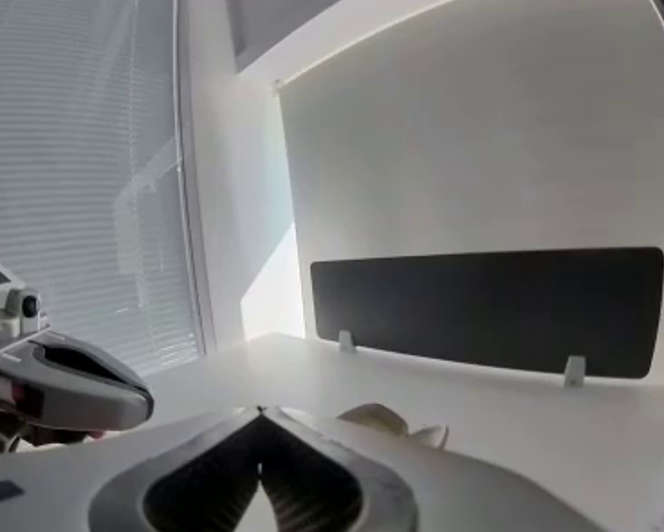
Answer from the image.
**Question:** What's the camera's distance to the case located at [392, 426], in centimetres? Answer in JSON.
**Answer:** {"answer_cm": 39.5}

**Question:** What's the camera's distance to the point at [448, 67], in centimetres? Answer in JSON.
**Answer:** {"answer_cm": 69.1}

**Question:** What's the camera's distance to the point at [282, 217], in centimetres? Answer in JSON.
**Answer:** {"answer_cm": 103.1}

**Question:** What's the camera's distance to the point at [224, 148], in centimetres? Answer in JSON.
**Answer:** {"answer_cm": 84.4}

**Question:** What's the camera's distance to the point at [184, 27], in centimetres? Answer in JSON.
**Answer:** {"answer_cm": 71.3}

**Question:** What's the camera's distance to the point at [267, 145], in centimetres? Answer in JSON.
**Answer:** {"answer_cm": 98.9}

